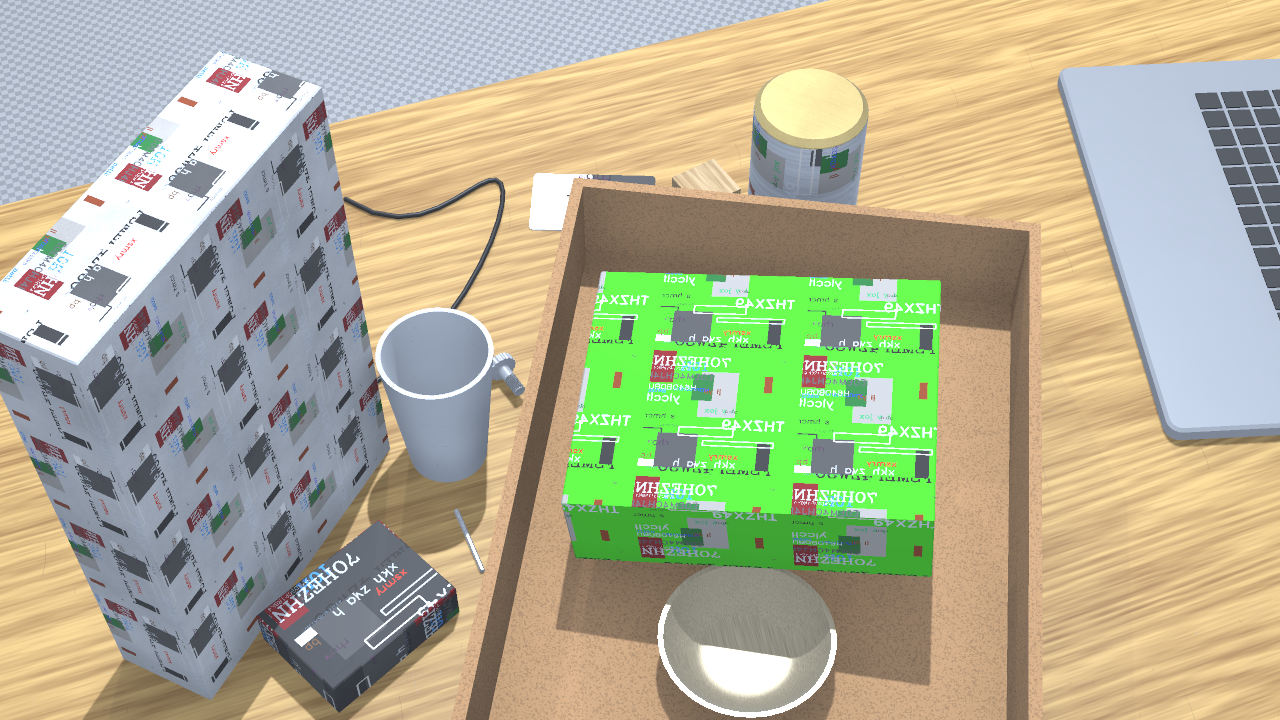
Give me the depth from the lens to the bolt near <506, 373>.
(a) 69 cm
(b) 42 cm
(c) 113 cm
c
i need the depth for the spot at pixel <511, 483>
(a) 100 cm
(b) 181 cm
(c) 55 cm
a
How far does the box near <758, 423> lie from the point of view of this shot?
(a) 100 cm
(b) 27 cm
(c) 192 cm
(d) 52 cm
a
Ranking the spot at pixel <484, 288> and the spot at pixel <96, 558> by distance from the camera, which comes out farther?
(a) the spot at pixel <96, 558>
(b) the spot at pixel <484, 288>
b
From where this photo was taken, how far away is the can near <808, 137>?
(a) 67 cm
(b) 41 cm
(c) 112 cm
c
